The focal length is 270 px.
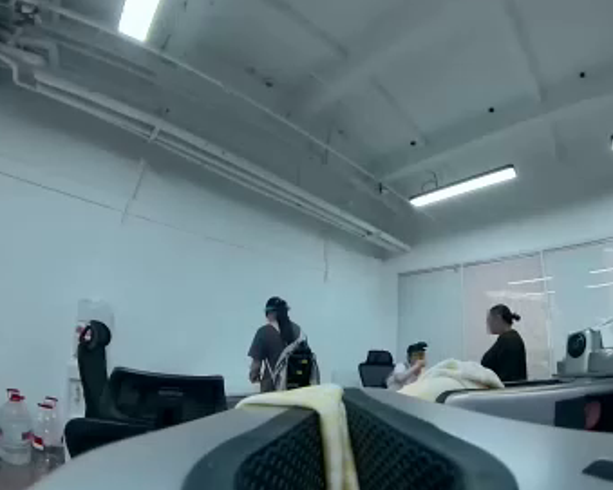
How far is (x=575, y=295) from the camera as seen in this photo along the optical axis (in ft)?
7.172

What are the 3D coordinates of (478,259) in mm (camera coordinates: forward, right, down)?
(3192, 2257, 179)

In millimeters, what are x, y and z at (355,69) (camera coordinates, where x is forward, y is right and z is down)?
(2234, 418, -1607)

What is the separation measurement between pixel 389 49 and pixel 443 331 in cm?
335.6

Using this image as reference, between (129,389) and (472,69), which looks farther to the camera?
(472,69)

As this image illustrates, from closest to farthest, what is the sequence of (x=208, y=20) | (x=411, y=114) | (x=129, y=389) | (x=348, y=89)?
(x=129, y=389) → (x=208, y=20) → (x=348, y=89) → (x=411, y=114)

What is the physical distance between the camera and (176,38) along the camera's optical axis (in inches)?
79.26

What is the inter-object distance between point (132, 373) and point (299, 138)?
297.9 cm

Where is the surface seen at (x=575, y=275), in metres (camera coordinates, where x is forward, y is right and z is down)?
(2.237, 3.015, 0.324)

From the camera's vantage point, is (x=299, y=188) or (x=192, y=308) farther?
(x=299, y=188)

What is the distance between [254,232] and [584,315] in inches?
150.80

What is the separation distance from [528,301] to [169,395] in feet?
11.697

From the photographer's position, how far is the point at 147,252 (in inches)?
89.46

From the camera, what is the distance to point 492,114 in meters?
2.473

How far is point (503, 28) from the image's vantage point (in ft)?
5.312

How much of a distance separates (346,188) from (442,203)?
149.7cm

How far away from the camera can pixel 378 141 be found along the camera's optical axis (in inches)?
130.17

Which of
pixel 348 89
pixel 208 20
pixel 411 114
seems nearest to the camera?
pixel 208 20

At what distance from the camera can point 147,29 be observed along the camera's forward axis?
1.274m

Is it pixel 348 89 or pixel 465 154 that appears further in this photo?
pixel 465 154

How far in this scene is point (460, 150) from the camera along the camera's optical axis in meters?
2.816

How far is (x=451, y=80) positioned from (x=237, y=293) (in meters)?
3.068

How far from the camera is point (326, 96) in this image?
2.543m
